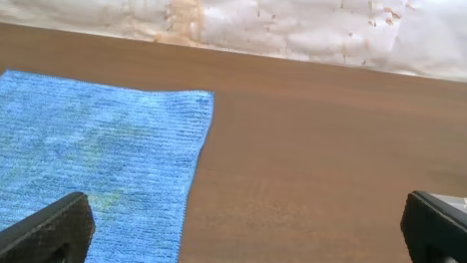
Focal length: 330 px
(1) How far in the gripper's pointing direction does the cloth @ (x=67, y=163) lie beyond the fingertips? Use cm. A rough figure will do.
Solution: Estimated 18 cm.
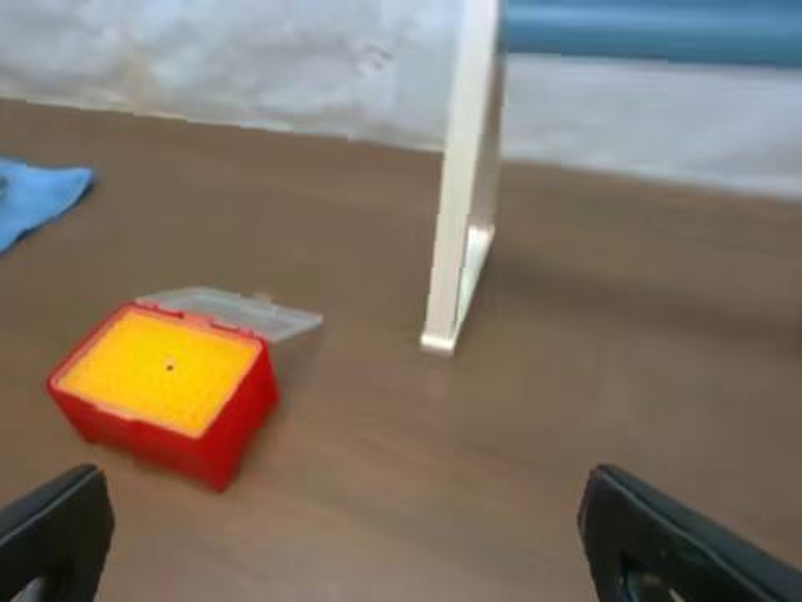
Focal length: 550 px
(2) How far in the gripper's pointing direction does the box @ (x=166, y=388) lie beyond the fingertips? Use cm. A rough figure will do.
Solution: Estimated 21 cm.
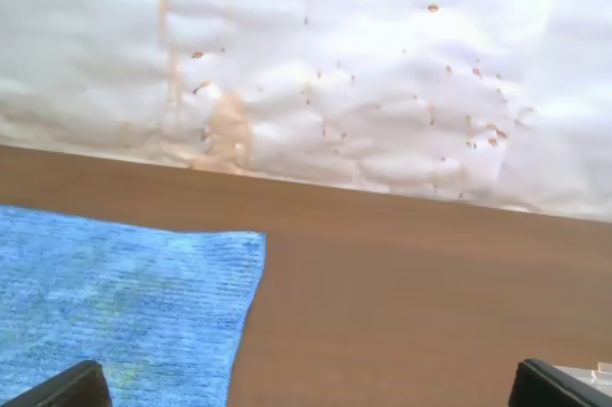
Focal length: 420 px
(3) How far in the gripper's pointing direction does the cloth @ (x=61, y=323) lie beyond the fingertips? Use cm. A rough figure will do.
Solution: Estimated 18 cm.
